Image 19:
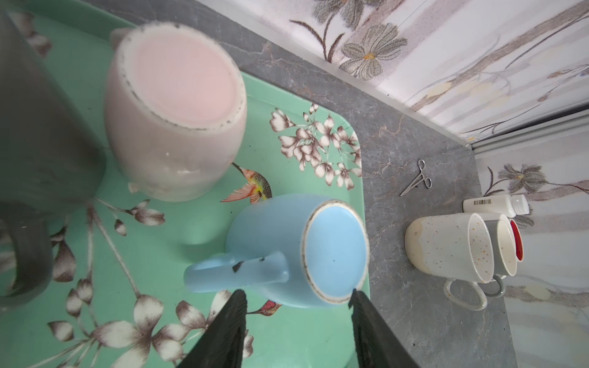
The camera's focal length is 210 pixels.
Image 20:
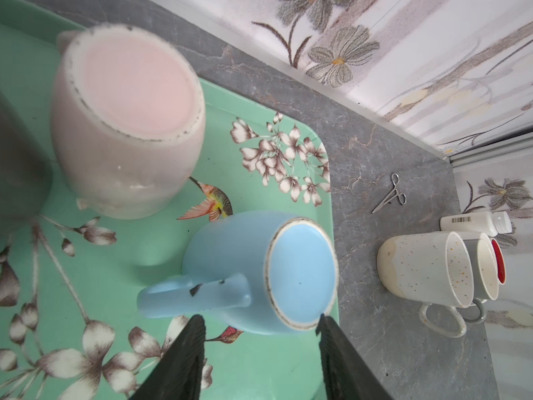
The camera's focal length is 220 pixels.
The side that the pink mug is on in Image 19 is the left.
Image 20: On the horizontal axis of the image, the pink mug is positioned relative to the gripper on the left.
